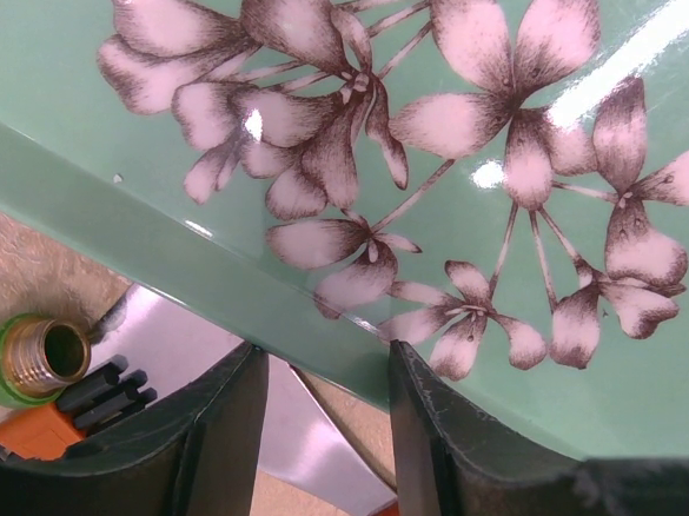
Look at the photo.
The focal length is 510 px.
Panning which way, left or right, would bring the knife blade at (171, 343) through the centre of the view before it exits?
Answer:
left
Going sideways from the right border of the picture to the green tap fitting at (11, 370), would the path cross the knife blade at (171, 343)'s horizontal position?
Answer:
yes
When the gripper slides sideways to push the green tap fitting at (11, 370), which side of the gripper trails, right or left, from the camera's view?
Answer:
right
